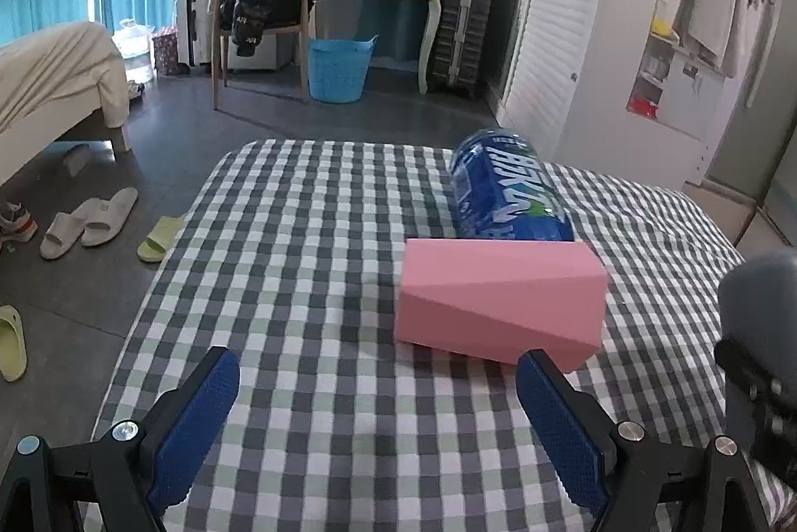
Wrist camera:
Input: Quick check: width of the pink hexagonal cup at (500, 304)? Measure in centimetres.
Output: 5.7 centimetres
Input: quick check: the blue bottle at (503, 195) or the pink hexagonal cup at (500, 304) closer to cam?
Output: the pink hexagonal cup
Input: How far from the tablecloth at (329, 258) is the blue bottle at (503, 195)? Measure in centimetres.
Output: 11.0 centimetres
